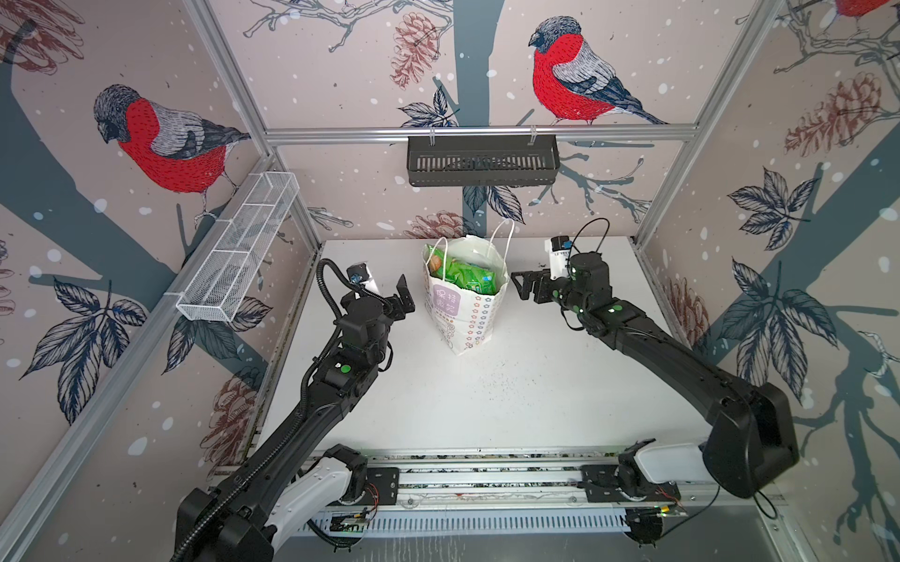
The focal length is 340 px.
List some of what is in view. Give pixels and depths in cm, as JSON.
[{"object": "printed white paper bag", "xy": [464, 292], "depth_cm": 77.8}, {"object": "large green chip bag", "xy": [440, 265], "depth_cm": 84.5}, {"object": "white wire mesh basket", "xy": [217, 290], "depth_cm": 70.9}]
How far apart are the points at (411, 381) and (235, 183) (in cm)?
67.5
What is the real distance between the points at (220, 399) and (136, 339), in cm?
28.1
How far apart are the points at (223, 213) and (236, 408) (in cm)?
47.8
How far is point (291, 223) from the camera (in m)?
1.13
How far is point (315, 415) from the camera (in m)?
0.49
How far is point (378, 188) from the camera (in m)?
1.09
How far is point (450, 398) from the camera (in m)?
0.88
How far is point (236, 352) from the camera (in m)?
0.85
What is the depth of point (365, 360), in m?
0.57
